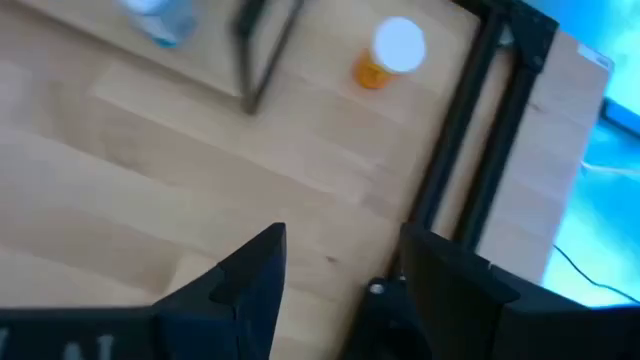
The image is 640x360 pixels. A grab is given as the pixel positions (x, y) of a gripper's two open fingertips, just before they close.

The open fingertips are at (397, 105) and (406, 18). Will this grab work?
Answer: Yes

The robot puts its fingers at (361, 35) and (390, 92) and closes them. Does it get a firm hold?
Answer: Yes

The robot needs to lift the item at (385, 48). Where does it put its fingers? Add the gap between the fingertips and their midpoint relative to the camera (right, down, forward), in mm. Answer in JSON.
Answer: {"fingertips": [[360, 31], [409, 86]], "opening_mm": 63, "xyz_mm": [58, -104, 282]}

